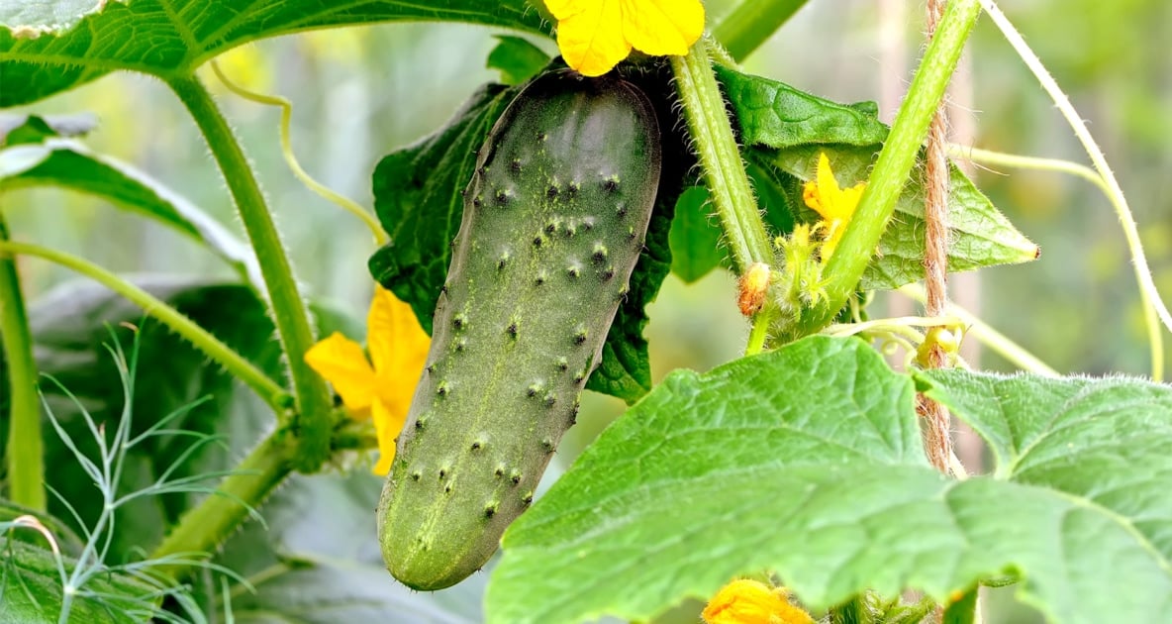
Operator: I need to know which is nearer the camera, the small young cucumber near column 520, row 317 or the yellow cucumber flower near column 380, row 376.
(A) the small young cucumber
(B) the yellow cucumber flower
Robot: (A) the small young cucumber
Operator: Can you estimate how far the spot at column 491, row 498 is from the small young cucumber near column 520, row 317?
(A) 2.7 inches
(B) 1.4 inches
Robot: (B) 1.4 inches
Operator: Has the large green leaf near column 852, row 157 got more than 9 inches of space between it and the camera?
(A) Yes
(B) No
Robot: (A) Yes
Operator: distance camera the thick stem near column 272, row 273
(A) 35.4 inches
(B) 7.3 inches
(C) 77.7 inches
(D) 16.1 inches
Robot: (D) 16.1 inches
Operator: Report the point-to-point distance between the large green leaf near column 852, row 157 and the thick stem near column 272, row 273.
(A) 5.6 inches
(B) 9.5 inches
Robot: (A) 5.6 inches
Operator: Quick one: the spot at column 0, row 292 or the spot at column 790, row 301, which is farther out from the camera?
(A) the spot at column 0, row 292
(B) the spot at column 790, row 301
Robot: (A) the spot at column 0, row 292
